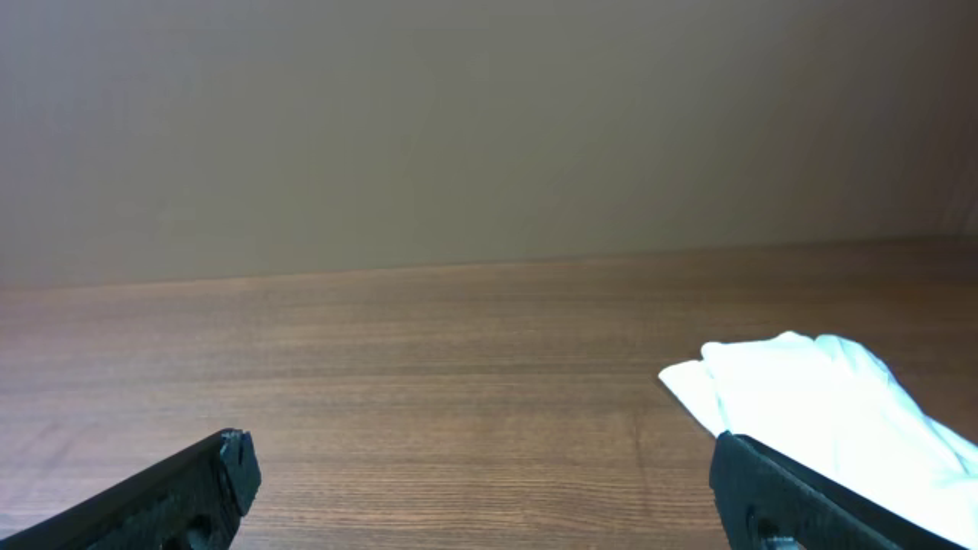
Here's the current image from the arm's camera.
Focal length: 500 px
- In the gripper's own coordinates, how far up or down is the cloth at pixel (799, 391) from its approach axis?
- down by 15.9 centimetres
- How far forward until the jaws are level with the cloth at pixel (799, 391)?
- 22.4 centimetres
